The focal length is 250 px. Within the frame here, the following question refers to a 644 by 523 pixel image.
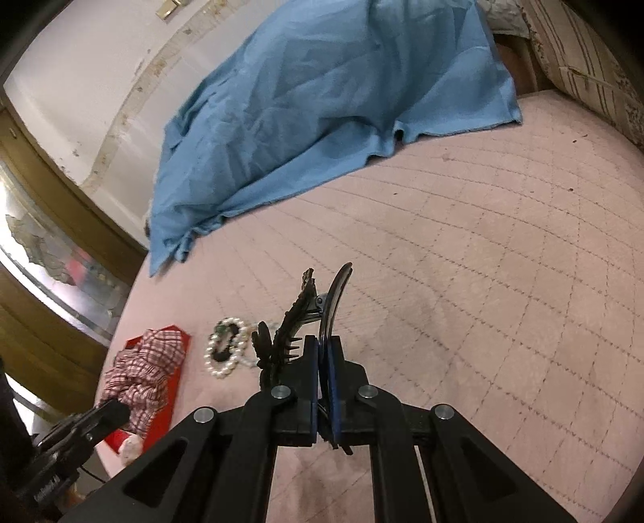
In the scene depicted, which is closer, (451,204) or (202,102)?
(451,204)

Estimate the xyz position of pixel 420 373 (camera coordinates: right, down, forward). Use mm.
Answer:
(72, 67, 153)

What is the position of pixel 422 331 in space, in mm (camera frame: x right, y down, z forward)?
(78, 41, 170)

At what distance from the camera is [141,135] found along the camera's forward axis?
688 mm

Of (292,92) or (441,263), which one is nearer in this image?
(441,263)

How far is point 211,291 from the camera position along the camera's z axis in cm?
38.1

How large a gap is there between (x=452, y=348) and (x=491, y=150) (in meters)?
0.25

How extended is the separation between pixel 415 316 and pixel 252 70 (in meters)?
0.48

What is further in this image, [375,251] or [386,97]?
[386,97]

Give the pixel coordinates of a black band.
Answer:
(226, 350)

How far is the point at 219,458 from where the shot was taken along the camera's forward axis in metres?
0.06

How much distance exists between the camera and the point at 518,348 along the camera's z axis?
0.12 metres

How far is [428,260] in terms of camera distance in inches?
7.93

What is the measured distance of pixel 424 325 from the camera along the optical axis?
0.17 m

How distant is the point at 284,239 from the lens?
13.63 inches

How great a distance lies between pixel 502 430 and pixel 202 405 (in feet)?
0.97

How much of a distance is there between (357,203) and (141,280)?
817 mm

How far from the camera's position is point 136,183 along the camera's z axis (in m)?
0.89

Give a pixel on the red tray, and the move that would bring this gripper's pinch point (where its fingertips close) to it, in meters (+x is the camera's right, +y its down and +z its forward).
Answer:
(163, 422), offset (-0.207, 0.156, 0.109)
